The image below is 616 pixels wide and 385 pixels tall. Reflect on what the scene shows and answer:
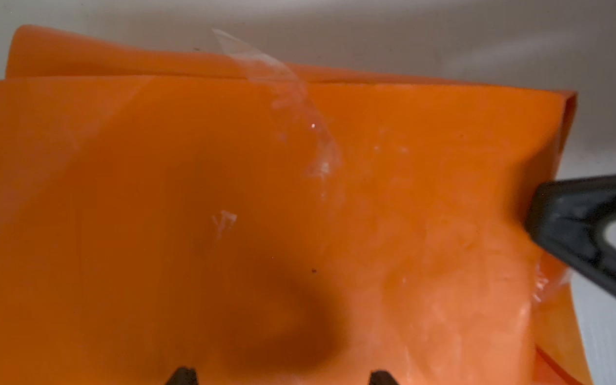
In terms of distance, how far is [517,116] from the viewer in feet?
0.361

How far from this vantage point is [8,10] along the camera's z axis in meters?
0.175

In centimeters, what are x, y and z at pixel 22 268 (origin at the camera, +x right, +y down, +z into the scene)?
(-10.6, 2.6, 11.1)

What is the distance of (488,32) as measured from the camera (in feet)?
0.621

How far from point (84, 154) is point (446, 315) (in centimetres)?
13.5

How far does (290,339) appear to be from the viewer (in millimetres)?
112

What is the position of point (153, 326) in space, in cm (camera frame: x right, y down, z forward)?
(-5.6, 4.5, 11.2)

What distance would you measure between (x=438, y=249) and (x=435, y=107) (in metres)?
0.044

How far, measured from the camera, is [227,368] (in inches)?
4.41

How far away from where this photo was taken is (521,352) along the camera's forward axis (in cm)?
11.7

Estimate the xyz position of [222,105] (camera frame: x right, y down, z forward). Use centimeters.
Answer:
(-2.9, -2.7, 10.7)

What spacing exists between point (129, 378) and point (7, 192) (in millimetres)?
75

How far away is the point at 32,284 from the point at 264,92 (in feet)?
0.352

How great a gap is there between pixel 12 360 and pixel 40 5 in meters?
0.175

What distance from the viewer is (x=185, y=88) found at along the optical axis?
106 millimetres

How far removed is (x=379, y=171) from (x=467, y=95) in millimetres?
35

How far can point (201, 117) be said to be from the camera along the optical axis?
0.107 m

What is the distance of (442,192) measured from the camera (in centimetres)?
11.3
